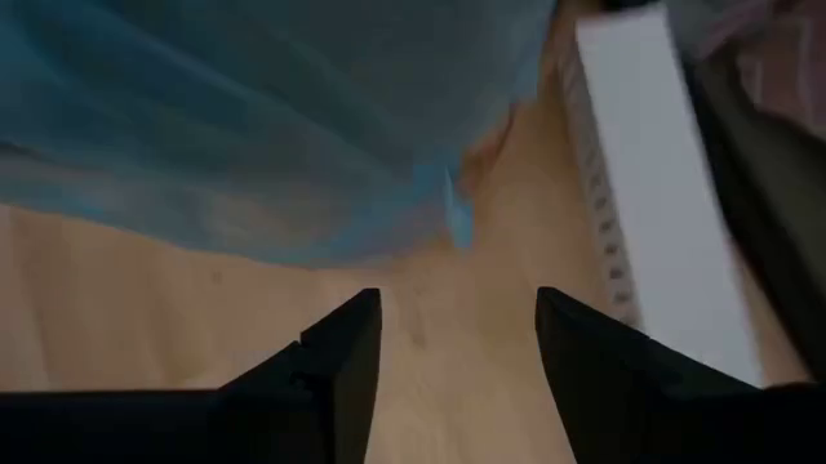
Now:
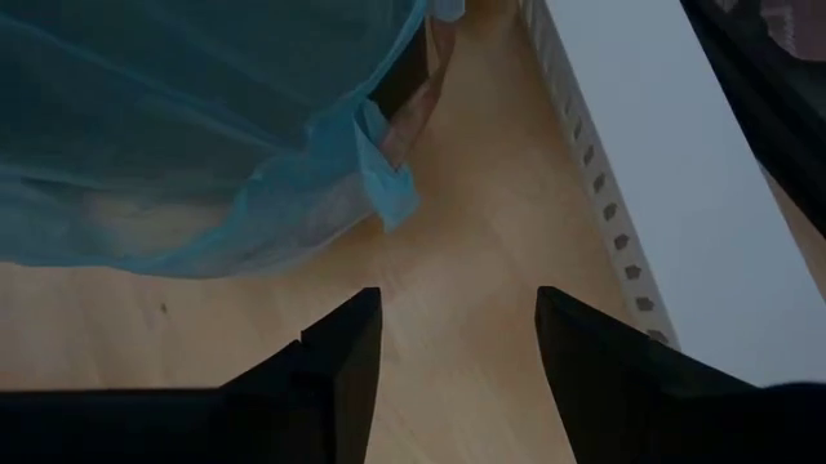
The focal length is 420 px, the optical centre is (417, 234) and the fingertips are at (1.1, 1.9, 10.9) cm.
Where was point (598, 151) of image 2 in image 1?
[603, 181]
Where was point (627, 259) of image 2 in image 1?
[614, 264]
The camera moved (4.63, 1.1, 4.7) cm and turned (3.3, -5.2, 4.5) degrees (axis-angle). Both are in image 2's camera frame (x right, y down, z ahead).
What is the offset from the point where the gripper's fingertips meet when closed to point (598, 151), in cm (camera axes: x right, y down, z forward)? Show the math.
In image 1: (603, 181)
Lens distortion: small
With the camera's turn undone = (603, 181) rotated by (-3.3, 5.2, -4.5) degrees = (645, 187)
Parallax in x = 645 − 598 = 47 px
Pixels from centre = 645 − 417 = 228 px
Depth = (focal length × move right − pixels from centre × move ahead) / parallax = (420 × 4.63 − 228 × 4.7) / 47 = (1944.6 − 1071.6) / 47 = 873 / 47 = 18.6 cm
Right of the camera = (x − centre x) × depth / focal length = (598 − 417) × 18.6 / 420 = 8.0 cm
Down from the camera = (y − centre y) × depth / focal length = (151 − 234) × 18.6 / 420 = -3.7 cm
From the fingertips = (right, down, depth) − fingertips = (8.0, -3.7, 18.6) − (1.1, 1.9, 10.9) = (6.9, -5.6, 7.7) cm
Is that point where the fingertips would close? no
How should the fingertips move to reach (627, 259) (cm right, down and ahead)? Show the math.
In image 1: (614, 264)
Lens distortion: small
With the camera's turn undone = (614, 264) rotated by (-3.3, 5.2, -4.5) degrees = (667, 273)
Parallax in x = 667 − 627 = 40 px
Pixels from centre = 667 − 417 = 250 px
Depth = (focal length × move right − pixels from centre × move ahead) / parallax = (420 × 4.63 − 250 × 4.7) / 40 = (1944.6 − 1175) / 40 = 769.6 / 40 = 19.2 cm
Right of the camera = (x − centre x) × depth / focal length = (627 − 417) × 19.2 / 420 = 9.6 cm
Down from the camera = (y − centre y) × depth / focal length = (259 − 234) × 19.2 / 420 = 1.1 cm
From the fingertips = (right, down, depth) − fingertips = (9.6, 1.1, 19.2) − (1.1, 1.9, 10.9) = (8.5, -0.8, 8.3) cm
Is that point where the fingertips would close? no
